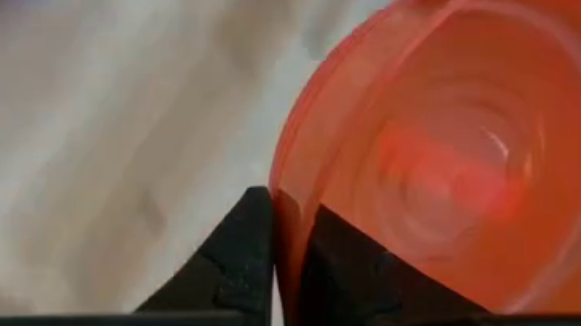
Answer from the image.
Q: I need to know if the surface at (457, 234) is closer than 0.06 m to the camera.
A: No
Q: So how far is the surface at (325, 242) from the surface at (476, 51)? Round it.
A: 0.08 m
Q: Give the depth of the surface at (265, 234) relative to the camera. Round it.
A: 0.08 m
